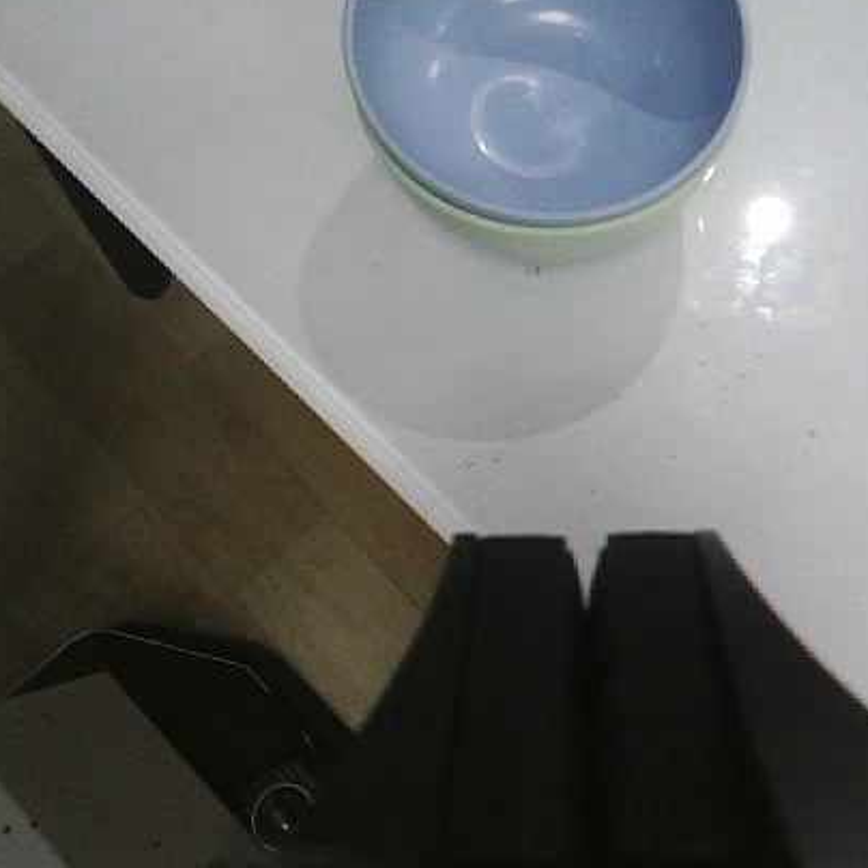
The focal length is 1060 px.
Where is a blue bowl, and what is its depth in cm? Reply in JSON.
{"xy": [546, 29], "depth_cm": 41.2}
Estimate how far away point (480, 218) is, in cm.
34.4
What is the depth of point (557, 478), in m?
0.363
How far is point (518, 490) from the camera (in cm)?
36.1
